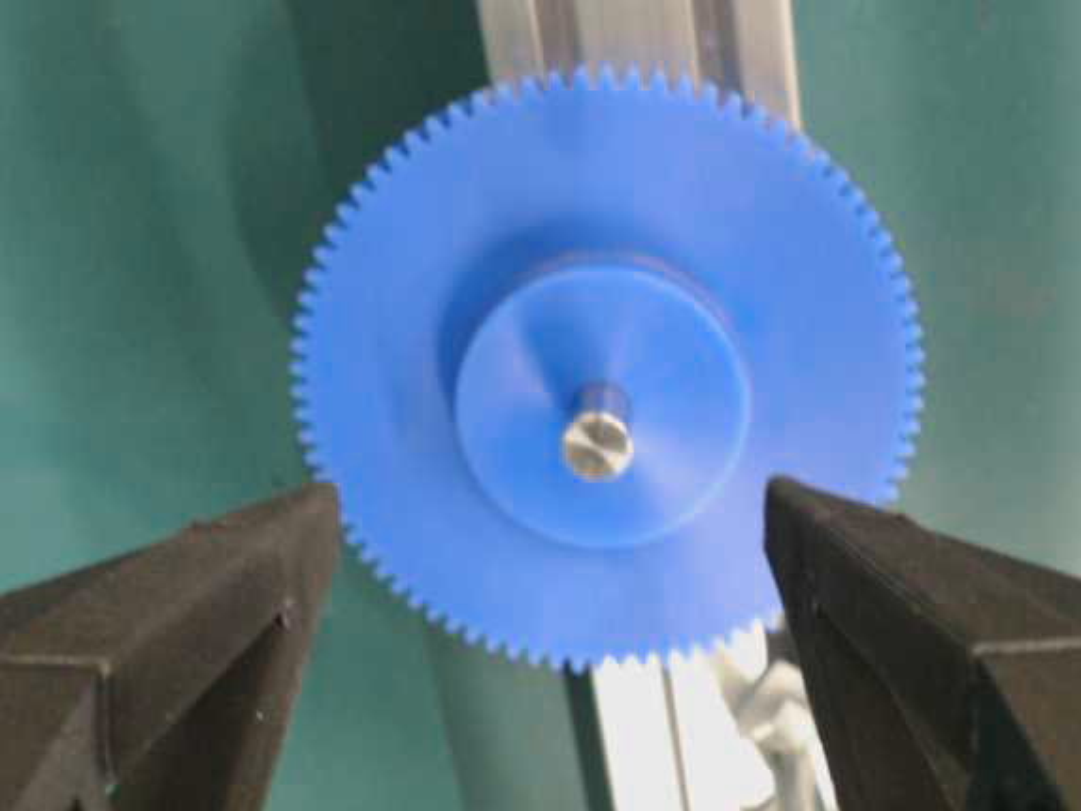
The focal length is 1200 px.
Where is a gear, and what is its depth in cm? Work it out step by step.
Pixel: (606, 302)
Edges: (383, 579), (816, 147)
Apparent span = √((816 - 383)² + (579 - 147)²) = 612 px
Physical span ≈ 12.5 cm
Depth = focal length · physical span / apparent span = 1200 · 12.5 / 612 = 24.5 cm
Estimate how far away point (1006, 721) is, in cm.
8.9
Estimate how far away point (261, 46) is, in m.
0.272
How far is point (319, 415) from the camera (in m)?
0.246
